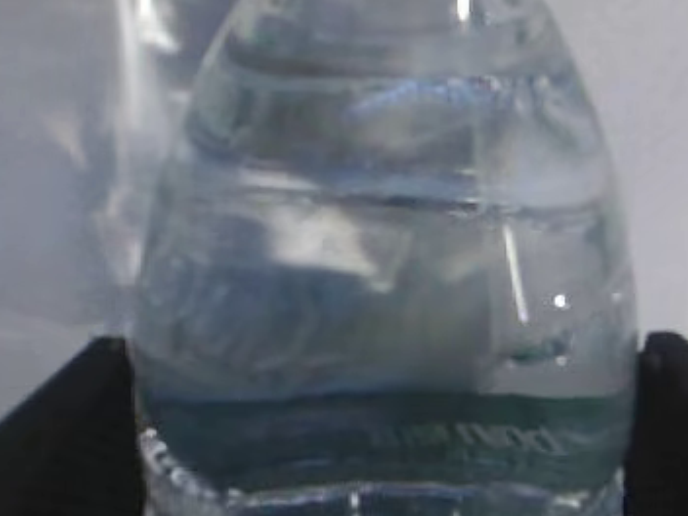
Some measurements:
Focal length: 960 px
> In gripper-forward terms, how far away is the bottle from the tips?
Approx. 2.3 centimetres.
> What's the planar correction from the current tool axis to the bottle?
0.1 centimetres left and 2.2 centimetres up, then it's aligned.
